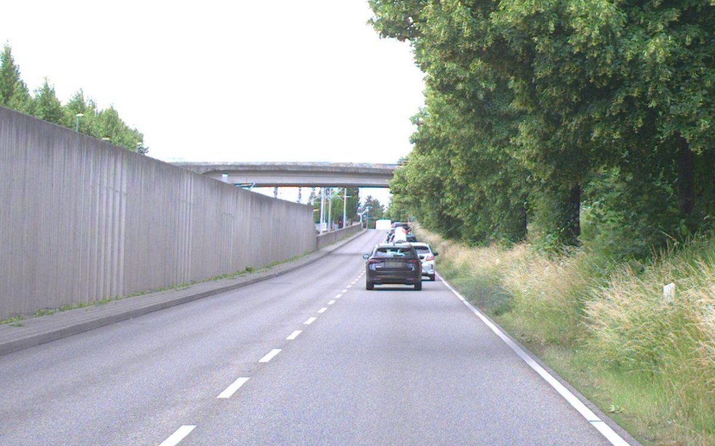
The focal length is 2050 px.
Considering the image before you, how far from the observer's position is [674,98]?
2640cm

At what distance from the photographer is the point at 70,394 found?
66.0 ft

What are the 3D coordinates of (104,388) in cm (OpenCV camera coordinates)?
(-258, 169, 2103)

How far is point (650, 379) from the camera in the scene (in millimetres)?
20750

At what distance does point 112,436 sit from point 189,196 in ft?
129

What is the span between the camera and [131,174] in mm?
43935

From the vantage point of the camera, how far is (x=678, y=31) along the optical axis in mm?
26539

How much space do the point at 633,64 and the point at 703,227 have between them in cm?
268

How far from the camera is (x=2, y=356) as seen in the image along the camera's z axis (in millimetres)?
25494

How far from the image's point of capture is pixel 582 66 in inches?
1052

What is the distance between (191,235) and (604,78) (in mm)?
29731

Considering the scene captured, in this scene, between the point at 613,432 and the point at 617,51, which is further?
the point at 617,51

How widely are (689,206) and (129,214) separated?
59.8ft

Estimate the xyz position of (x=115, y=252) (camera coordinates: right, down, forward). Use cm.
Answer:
(-493, 61, 4194)

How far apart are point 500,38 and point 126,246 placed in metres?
17.3

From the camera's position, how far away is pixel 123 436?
15997 millimetres

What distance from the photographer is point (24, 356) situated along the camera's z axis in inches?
1048

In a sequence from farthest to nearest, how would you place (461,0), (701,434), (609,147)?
(609,147) → (461,0) → (701,434)

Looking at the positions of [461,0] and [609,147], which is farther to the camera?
[609,147]

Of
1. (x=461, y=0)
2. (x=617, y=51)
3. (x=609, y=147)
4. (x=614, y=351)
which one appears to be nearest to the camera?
(x=614, y=351)

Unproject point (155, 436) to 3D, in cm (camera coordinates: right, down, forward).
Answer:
(-157, 164, 1591)

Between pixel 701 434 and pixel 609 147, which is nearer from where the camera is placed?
pixel 701 434

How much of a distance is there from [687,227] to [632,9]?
12.9 feet
